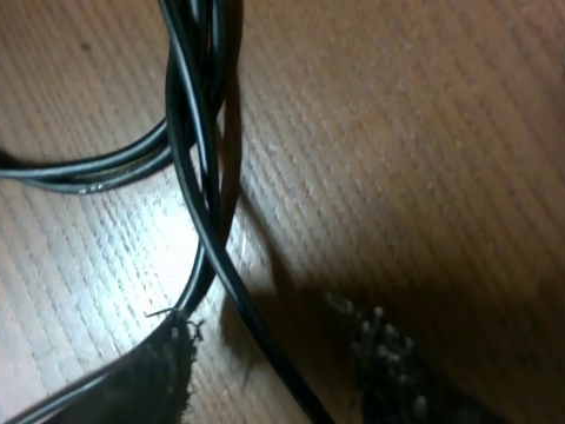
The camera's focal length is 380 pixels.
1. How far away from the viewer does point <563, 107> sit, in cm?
~8.2cm
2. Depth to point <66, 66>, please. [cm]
~10.8cm
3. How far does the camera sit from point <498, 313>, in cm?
~8.9cm
